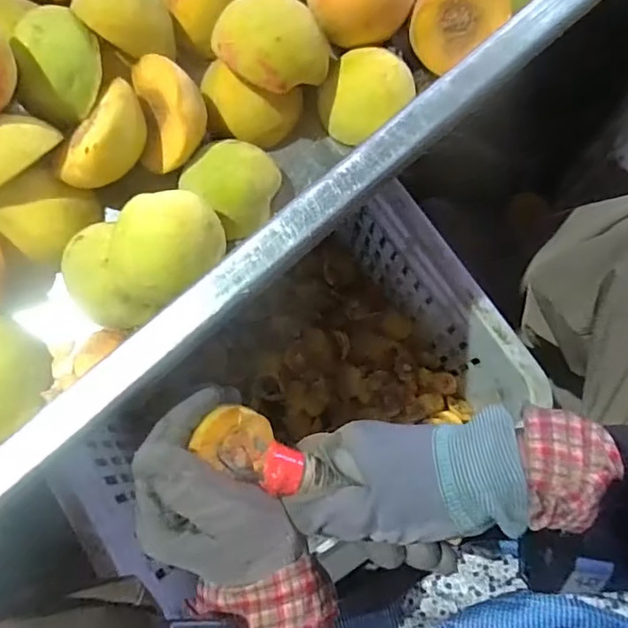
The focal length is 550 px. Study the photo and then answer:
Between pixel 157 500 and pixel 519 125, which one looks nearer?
pixel 157 500

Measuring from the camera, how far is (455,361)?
1.801 ft

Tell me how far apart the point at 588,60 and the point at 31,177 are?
672 mm

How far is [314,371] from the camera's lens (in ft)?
1.923

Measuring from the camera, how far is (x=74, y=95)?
29.5 centimetres

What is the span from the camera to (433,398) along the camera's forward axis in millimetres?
565

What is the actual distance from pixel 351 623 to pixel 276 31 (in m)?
0.430

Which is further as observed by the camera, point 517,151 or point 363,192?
point 517,151

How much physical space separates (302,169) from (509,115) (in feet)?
1.706

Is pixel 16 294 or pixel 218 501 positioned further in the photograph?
pixel 16 294

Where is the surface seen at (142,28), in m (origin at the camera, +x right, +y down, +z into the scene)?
(-0.091, -0.152, 0.295)

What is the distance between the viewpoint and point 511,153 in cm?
75.0

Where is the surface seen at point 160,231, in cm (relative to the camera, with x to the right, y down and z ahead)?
(-7.2, -3.9, 25.8)

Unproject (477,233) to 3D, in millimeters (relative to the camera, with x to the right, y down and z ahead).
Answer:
(239, -117, 812)

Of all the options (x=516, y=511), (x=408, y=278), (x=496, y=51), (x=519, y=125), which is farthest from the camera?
(x=519, y=125)

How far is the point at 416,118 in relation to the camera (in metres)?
0.283

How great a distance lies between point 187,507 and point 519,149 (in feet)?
2.189

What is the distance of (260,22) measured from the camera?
0.917ft

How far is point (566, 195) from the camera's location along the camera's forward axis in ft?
2.350

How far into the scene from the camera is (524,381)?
0.436 metres

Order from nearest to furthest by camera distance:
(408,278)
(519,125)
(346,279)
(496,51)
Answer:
(496,51)
(408,278)
(346,279)
(519,125)

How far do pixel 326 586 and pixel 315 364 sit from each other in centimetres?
31.3

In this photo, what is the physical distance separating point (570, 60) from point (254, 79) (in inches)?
22.49
